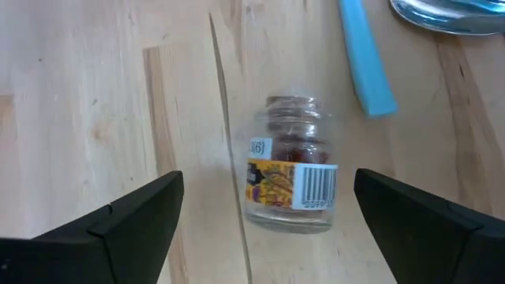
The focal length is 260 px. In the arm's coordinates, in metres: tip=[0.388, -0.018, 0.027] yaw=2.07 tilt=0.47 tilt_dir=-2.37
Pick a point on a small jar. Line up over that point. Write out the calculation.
Small jar: at (292, 176)
Going straight down, the gripper lands at: (276, 183)
Gap right in the image ~ 0.007 m
Gap up in the image ~ 0.003 m
Image right, in the arm's axes = (cos(yaw), sin(yaw)) = (cos(2.07), sin(2.07)) = (-0.479, 0.878)
Image up, in the arm's axes = (-sin(yaw), cos(yaw)) = (-0.878, -0.479)
Move = gap right * image right + gap up * image up = 0.007 * (-0.479, 0.878) + 0.003 * (-0.878, -0.479) = (-0.006, 0.005) m
Goal = tip + move = (0.388, -0.018) + (-0.006, 0.005) = (0.382, -0.013) m
Distance to move = sqrt((-0.006)**2 + 0.005**2) = 0.008 m
Lined up already (within 0.02 m)? 0.008 < 0.02, so yes
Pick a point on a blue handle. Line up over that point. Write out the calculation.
Blue handle: at (379, 105)
Going straight down, the gripper lands at: (276, 183)
Gap right in the image ~ 0.050 m
Gap up in the image ~ 0.037 m
Image right, in the arm's axes = (cos(yaw), sin(yaw)) = (cos(2.07), sin(2.07)) = (-0.479, 0.878)
Image up, in the arm's axes = (-sin(yaw), cos(yaw)) = (-0.878, -0.479)
Move = gap right * image right + gap up * image up = 0.050 * (-0.479, 0.878) + 0.037 * (-0.878, -0.479) = (-0.056, 0.026) m
Goal = tip + move = (0.388, -0.018) + (-0.056, 0.026) = (0.332, 0.008) m
Distance to move = sqrt((-0.056)**2 + 0.026**2) = 0.062 m
Lined up already (within 0.02 m)? 0.062 >= 0.02, so no
